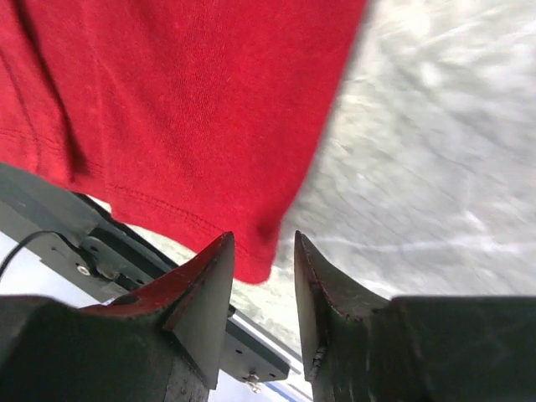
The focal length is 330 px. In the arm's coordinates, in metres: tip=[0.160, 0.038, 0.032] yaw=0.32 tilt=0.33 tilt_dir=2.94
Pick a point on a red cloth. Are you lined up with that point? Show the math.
Red cloth: pixel (179, 112)
Going straight down, the gripper lands at: (274, 213)
Offset right in the image ≈ -0.045 m
Offset up in the image ≈ 0.045 m
Image right, in the arm's axes = (cos(yaw), sin(yaw)) = (cos(0.32), sin(0.32)) = (0.949, 0.315)
Image up, in the arm's axes = (-sin(yaw), cos(yaw)) = (-0.315, 0.949)
Move = offset right × image right + offset up × image up = -0.045 × (0.949, 0.315) + 0.045 × (-0.315, 0.949) = (-0.057, 0.029) m
Goal = tip + move = (0.160, 0.038) + (-0.057, 0.029) = (0.103, 0.067) m
Distance to move = √((-0.057)² + 0.029²) = 0.064 m
Lined up (within 0.02 m)? 0.064 ≥ 0.02, so no
